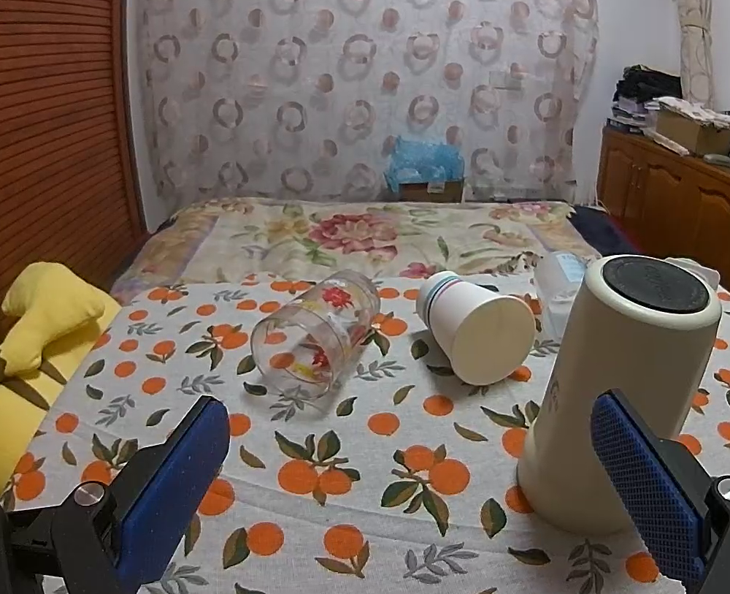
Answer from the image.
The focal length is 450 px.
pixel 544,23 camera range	70.0 inches
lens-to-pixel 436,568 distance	7.7 inches
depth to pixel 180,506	3.4 inches
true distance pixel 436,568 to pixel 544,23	91.1 inches
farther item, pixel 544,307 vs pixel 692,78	pixel 692,78
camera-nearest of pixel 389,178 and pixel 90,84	pixel 90,84
